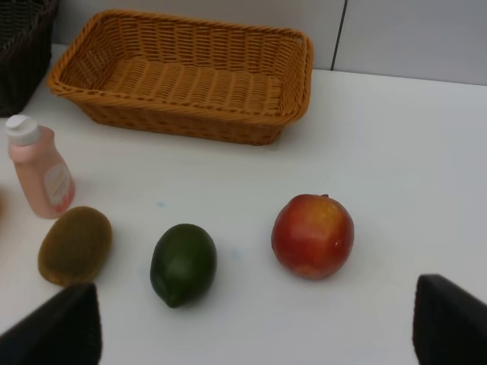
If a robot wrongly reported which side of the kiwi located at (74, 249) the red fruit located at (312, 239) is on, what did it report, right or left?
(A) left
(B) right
(A) left
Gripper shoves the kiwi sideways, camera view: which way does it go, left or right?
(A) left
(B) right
(A) left
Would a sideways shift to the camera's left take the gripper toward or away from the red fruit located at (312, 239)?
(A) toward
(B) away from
(B) away from
